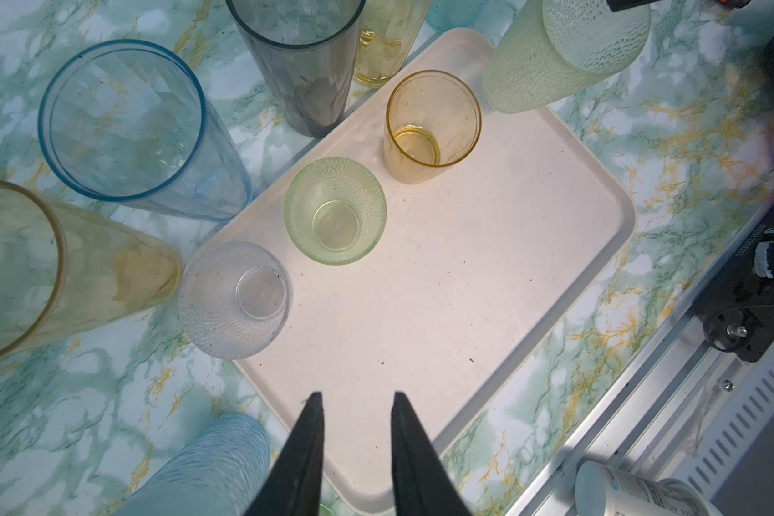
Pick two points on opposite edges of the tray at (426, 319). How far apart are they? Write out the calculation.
Actual size ≈ 38.5 cm
Edge pixels: (267, 403), (570, 131)
Size in the image = √((570 - 267)² + (403 - 131)²) = 407 px
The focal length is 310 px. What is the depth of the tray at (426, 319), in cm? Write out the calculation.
Depth = focal length · actual size / size in the image = 310 · 38.5 / 407 = 29.3 cm
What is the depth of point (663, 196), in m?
0.323
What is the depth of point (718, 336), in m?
0.297
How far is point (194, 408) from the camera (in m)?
0.270
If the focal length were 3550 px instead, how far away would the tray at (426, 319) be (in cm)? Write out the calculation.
Depth = focal length · actual size / size in the image = 3550 · 38.5 / 407 = 335.8 cm
